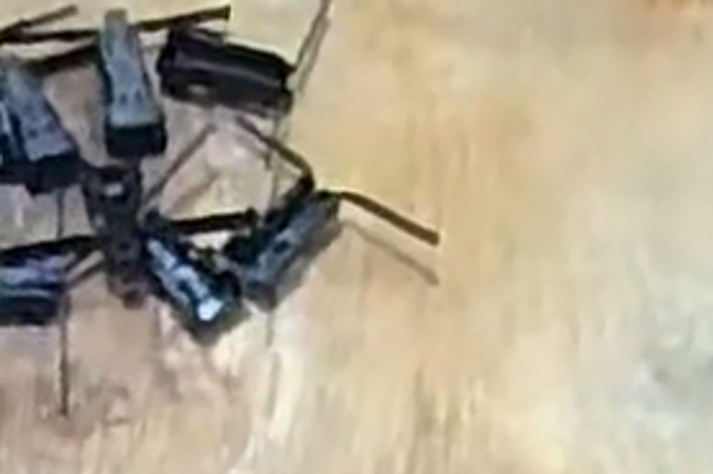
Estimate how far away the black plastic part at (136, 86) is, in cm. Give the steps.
Edge pixels: (122, 11), (137, 161)
Physical size ≈ 5.2 cm
Size in the image = sqrt((137 - 122)^2 + (161 - 11)^2) = 151 px
Focal length ≈ 1770 px
Depth = focal length * physical size / size in the image = 1770 * 5.2 / 151 = 61.0 cm
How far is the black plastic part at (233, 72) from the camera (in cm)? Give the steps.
Edge pixels: (156, 63), (293, 90)
Physical size ≈ 4.9 cm
Size in the image = sqrt((293 - 156)^2 + (90 - 63)^2) = 140 px
Depth = focal length * physical size / size in the image = 1770 * 4.9 / 140 = 62.0 cm
